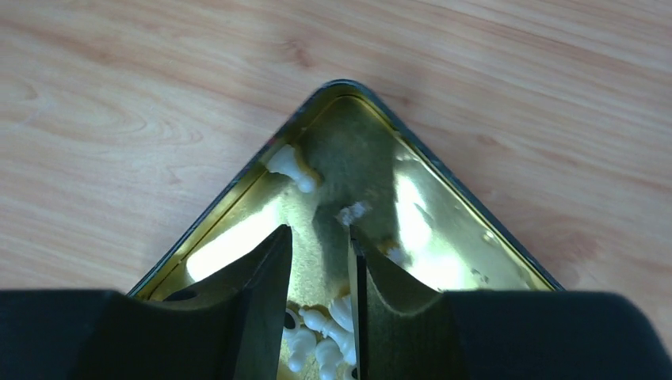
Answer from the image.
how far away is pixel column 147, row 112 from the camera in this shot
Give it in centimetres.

17.9

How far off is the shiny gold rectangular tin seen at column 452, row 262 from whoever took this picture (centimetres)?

17.3

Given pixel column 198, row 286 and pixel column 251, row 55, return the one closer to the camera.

pixel column 198, row 286

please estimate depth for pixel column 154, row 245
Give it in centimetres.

19.0

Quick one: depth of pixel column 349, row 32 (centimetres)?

16.4

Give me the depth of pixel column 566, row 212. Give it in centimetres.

16.8

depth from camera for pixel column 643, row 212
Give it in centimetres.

16.5

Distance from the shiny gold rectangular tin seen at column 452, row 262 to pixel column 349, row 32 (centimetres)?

12.5

